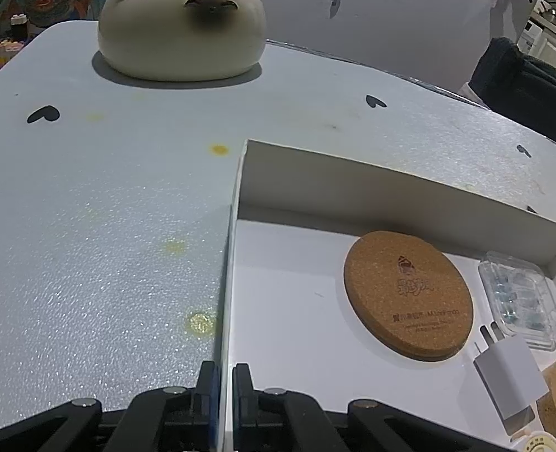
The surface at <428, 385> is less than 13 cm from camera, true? no
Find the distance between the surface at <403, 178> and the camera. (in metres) around 0.28 m
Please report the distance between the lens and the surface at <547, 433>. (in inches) around 8 in
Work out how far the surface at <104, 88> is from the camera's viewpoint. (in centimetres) around 35 cm
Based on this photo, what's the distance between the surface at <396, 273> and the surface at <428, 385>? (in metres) around 0.08 m
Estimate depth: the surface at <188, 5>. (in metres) around 0.34 m
